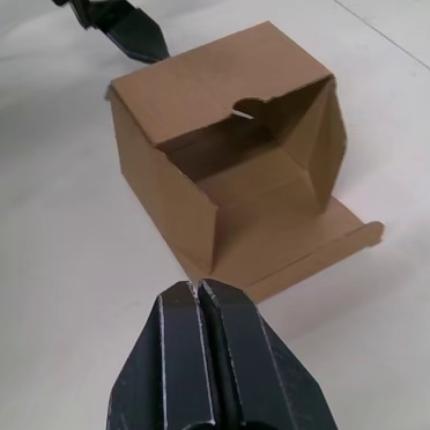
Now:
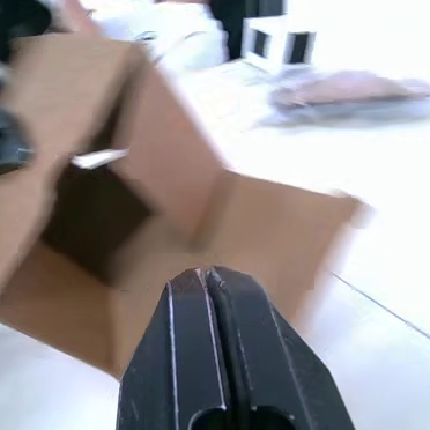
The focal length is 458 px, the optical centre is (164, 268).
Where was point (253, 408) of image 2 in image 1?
on the gripper
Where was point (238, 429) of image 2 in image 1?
on the gripper
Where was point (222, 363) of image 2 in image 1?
on the gripper
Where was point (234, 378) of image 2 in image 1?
on the gripper
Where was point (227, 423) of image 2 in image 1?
on the gripper
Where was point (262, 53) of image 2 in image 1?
out of view
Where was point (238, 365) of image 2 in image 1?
on the gripper
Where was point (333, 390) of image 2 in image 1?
on the gripper
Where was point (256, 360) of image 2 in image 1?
on the gripper
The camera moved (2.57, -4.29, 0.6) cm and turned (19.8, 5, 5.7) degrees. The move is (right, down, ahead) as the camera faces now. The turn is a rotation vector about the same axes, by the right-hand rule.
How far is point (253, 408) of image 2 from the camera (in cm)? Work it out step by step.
Match in image 1: it moves with the camera, so can't triangulate
Estimated depth ≈ 5.9 cm
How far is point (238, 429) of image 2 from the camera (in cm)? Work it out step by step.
Match in image 1: it moves with the camera, so can't triangulate
Estimated depth ≈ 6.1 cm
